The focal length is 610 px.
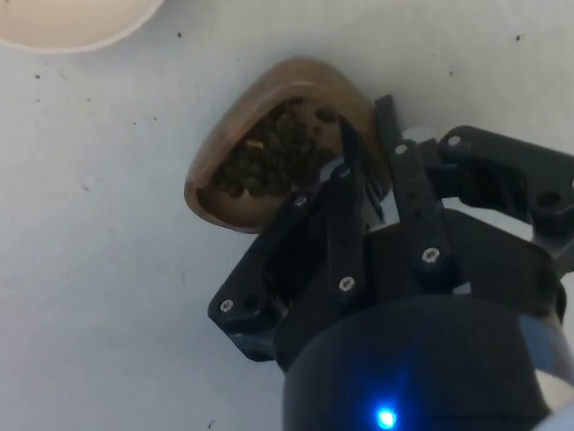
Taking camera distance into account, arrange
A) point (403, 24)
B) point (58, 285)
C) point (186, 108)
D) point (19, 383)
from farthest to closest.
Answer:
point (19, 383), point (58, 285), point (186, 108), point (403, 24)

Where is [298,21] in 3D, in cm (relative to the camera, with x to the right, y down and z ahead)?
(0.5, -8.7, 27.5)

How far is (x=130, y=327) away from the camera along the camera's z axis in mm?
437

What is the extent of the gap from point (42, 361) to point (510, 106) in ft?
1.27

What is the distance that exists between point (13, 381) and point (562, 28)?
466 millimetres

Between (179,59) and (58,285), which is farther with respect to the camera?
(58,285)

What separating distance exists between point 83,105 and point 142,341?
0.20 m

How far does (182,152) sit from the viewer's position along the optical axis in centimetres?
33.1

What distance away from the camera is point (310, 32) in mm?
278

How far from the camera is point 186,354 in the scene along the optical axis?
0.45m

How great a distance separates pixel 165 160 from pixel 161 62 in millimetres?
59

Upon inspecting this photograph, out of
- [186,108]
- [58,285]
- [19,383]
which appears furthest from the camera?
[19,383]

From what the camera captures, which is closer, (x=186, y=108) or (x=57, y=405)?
(x=186, y=108)

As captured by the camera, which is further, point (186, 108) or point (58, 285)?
point (58, 285)

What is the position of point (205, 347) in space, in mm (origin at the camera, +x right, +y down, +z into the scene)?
(-59, 96, 443)

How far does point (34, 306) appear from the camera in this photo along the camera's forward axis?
434 millimetres

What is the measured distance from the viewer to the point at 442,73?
0.28 meters

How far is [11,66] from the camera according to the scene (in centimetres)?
30.8

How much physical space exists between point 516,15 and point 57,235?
288 millimetres

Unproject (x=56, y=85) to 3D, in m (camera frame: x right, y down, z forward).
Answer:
(-0.117, -0.066, 0.313)

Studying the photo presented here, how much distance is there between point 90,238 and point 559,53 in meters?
0.28

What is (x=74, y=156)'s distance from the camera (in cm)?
34.2

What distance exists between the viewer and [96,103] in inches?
12.47
